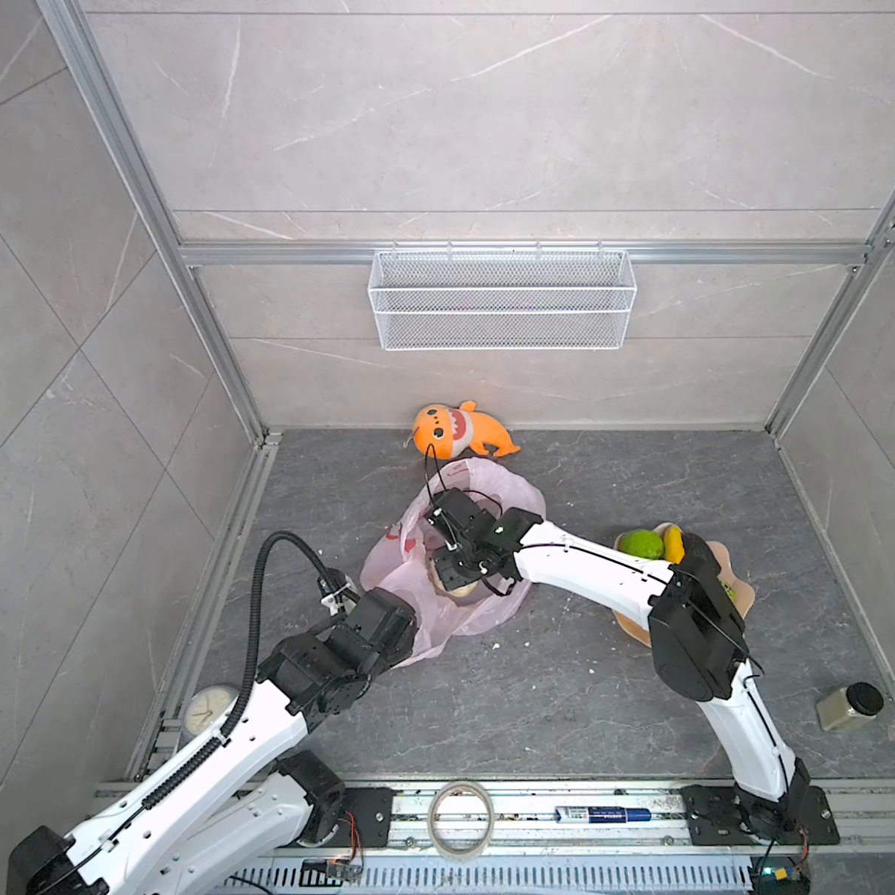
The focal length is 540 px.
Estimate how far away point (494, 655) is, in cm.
90.3
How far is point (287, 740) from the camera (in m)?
0.503
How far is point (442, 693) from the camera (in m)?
0.864
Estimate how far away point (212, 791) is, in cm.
45.2
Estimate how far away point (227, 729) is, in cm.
47.7
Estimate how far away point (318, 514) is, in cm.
108.6
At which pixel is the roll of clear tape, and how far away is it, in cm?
(459, 784), 76.4 cm
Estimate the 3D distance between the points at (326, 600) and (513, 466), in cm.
56.4
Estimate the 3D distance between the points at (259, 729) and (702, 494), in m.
0.920
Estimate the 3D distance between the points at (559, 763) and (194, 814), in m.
0.515
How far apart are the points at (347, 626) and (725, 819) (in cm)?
59.1
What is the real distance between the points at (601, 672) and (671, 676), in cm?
33.9
